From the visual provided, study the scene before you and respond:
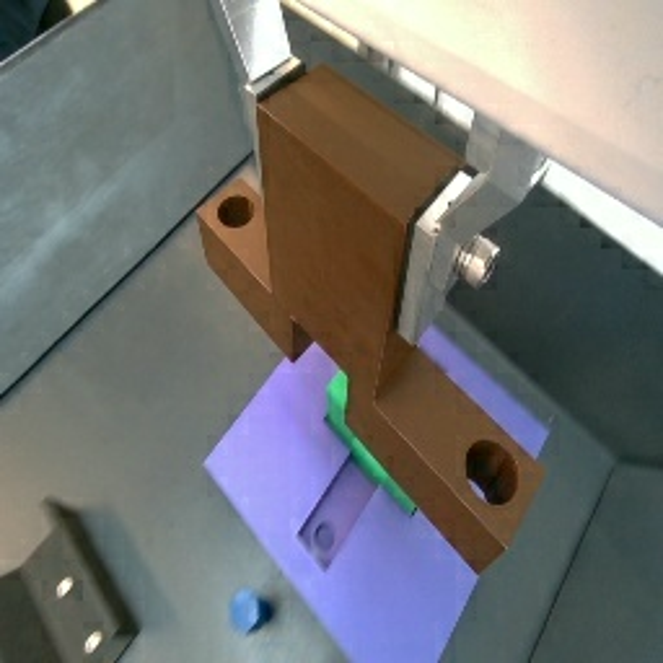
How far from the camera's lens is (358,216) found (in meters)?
0.117

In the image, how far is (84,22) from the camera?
0.474m

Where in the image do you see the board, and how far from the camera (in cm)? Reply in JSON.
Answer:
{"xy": [389, 506], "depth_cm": 35.6}

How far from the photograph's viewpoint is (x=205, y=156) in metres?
0.556

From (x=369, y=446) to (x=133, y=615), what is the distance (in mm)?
323

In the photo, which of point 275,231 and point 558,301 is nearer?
point 275,231

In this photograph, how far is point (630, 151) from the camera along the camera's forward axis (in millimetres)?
58

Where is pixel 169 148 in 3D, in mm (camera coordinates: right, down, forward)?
(-204, -181, 531)

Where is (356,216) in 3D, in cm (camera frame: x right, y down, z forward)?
(0.9, -2.5, 11.7)

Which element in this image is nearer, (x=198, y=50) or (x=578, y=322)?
(x=578, y=322)

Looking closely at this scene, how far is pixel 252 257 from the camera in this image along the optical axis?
199mm

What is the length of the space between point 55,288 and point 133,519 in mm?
228

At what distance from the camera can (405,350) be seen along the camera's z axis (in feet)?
0.539

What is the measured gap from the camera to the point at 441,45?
0.072 metres

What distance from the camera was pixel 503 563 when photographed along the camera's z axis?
38.6 cm

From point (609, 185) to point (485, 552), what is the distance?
11.9cm

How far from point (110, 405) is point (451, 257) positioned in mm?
448

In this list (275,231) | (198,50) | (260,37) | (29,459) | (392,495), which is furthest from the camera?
(198,50)
